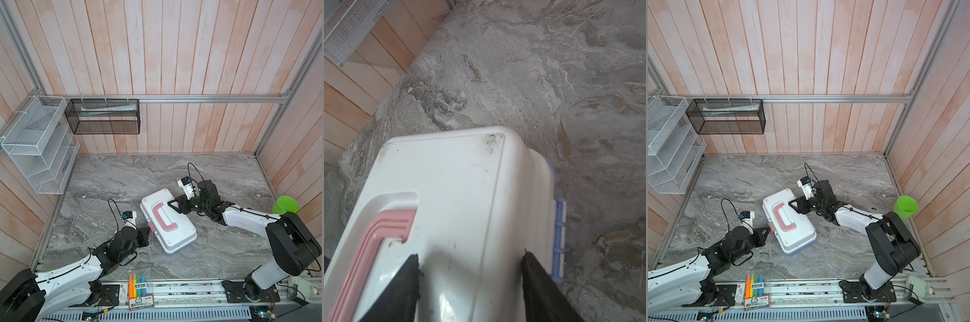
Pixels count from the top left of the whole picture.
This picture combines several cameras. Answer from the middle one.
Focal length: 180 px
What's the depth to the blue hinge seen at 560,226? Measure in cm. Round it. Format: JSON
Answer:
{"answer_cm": 11}
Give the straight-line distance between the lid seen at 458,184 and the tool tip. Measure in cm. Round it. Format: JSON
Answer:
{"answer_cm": 4}
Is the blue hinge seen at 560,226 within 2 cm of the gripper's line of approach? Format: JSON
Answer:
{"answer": false}
